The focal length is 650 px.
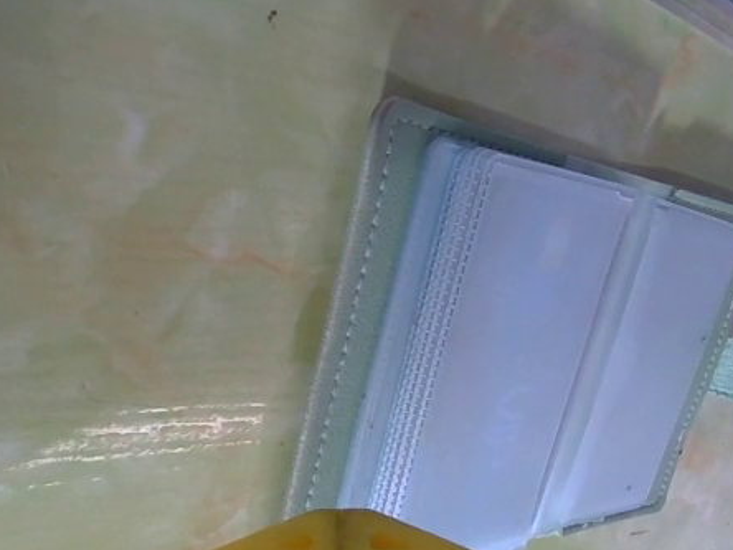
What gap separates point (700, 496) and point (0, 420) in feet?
0.87

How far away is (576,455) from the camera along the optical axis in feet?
0.59

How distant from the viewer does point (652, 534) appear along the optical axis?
0.815ft

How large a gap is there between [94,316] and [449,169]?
6.5 cm

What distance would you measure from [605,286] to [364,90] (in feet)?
0.26

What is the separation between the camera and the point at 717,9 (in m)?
0.17

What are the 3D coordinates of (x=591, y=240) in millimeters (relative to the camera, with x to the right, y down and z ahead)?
(50, -8, 147)

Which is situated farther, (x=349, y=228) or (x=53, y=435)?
(x=349, y=228)

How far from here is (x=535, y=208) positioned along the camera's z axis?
0.13 m

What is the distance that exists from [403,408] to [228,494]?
0.04m

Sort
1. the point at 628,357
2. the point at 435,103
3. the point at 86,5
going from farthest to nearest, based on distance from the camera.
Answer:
the point at 628,357 > the point at 435,103 > the point at 86,5

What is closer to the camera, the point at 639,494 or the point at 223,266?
the point at 223,266

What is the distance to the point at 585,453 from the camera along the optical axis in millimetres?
182

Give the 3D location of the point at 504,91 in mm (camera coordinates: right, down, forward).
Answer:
(28, -37, 136)

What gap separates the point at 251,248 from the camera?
110 millimetres

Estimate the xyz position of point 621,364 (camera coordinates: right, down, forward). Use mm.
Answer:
(70, 25, 180)

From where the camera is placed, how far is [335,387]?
4.80 inches

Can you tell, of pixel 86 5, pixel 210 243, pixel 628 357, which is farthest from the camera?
pixel 628 357

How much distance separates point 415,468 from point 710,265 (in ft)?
0.39

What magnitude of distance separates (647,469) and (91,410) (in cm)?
17.9

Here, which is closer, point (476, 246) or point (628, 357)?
point (476, 246)

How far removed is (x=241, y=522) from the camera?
12.5 centimetres

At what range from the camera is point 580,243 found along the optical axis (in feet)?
0.47
